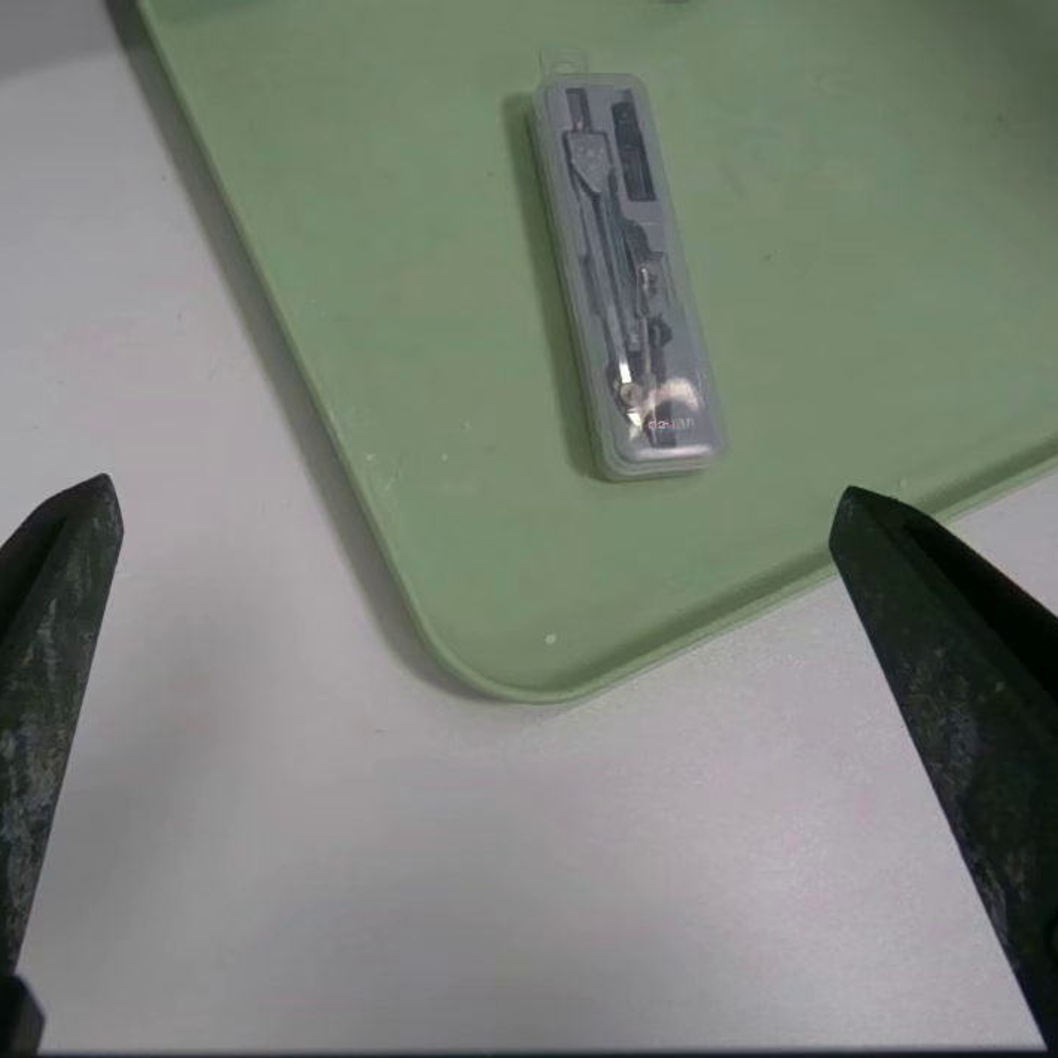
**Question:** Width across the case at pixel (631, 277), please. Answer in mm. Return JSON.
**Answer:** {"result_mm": 37}

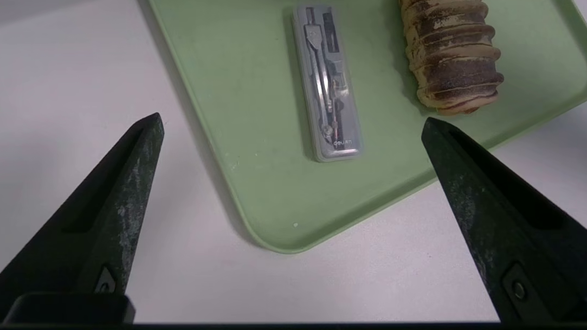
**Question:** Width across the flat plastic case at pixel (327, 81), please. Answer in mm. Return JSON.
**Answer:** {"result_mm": 34}

